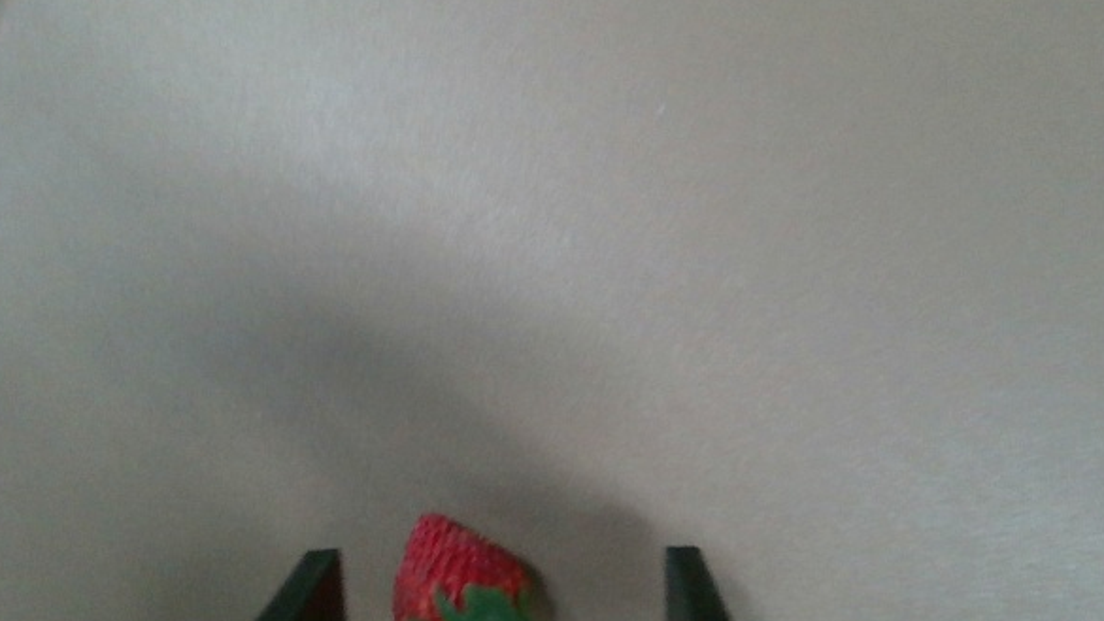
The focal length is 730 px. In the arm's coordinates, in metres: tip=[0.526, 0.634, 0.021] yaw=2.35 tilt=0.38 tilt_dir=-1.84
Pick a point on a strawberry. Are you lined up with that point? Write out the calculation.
Strawberry: pixel (461, 593)
Where the gripper would land: (506, 572)
Gap right in the image: about -0.008 m
Gap up in the image: about -0.003 m
Image right, in the arm's axes = (cos(yaw), sin(yaw)) = (cos(2.35), sin(2.35)) = (-0.703, 0.711)
Image up, in the arm's axes = (-sin(yaw), cos(yaw)) = (-0.711, -0.703)
Move = gap right * image right + gap up * image up = -0.008 * (-0.703, 0.711) + (-0.003) * (-0.711, -0.703) = (0.008, -0.004) m
Target = tip + move = (0.526, 0.634) + (0.008, -0.004) = (0.534, 0.630) m
Distance to move = sqrt(0.008^2 + (-0.004)^2) = 0.009 m
Lined up (within 0.02 m)? 0.009 < 0.02, so yes
